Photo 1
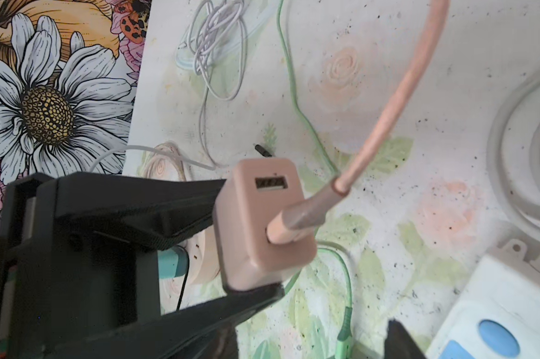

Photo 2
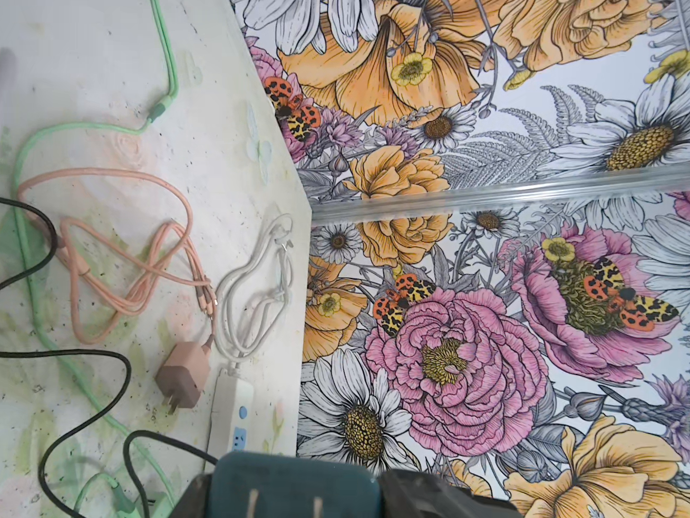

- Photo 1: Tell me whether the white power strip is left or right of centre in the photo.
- Right
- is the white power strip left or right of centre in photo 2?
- Left
